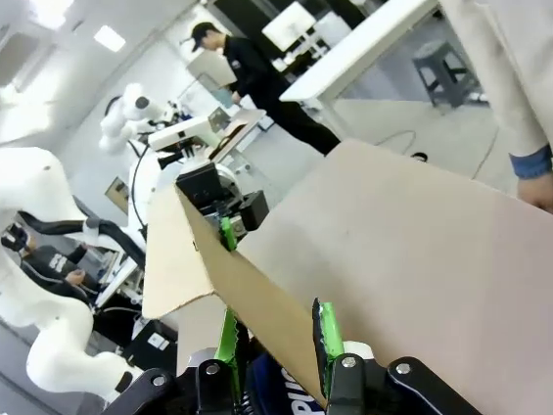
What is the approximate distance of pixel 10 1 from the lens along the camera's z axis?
1.508 m

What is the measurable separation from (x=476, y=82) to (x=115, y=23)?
367.8 cm

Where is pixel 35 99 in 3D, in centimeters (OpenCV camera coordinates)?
(-255.0, -117.6, 306.0)

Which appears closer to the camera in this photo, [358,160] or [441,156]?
[358,160]

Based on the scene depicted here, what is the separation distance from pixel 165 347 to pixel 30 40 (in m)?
2.543

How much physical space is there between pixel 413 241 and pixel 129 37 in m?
4.912

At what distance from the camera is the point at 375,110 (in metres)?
3.226

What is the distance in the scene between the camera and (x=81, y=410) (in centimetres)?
288.2

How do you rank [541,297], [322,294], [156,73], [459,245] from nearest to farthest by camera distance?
1. [541,297]
2. [459,245]
3. [322,294]
4. [156,73]

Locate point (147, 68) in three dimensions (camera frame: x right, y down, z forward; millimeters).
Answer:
(-2083, -2278, 5231)

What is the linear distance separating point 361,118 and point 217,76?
317.2 cm

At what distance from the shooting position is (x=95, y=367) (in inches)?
24.28

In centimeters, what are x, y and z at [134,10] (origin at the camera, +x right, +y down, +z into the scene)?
(-165.9, -234.2, 352.6)

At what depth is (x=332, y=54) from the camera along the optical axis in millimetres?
1799

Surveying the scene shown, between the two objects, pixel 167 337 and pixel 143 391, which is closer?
pixel 143 391

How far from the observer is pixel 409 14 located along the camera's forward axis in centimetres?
139.2

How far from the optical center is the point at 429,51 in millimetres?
2212

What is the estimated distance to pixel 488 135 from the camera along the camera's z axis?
5.842 ft

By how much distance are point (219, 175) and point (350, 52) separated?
53.38 inches

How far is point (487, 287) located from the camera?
31.0 cm

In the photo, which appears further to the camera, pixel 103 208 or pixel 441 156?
pixel 103 208

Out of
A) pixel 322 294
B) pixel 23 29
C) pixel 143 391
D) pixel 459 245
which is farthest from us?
pixel 23 29

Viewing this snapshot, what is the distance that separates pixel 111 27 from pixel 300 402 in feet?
14.004
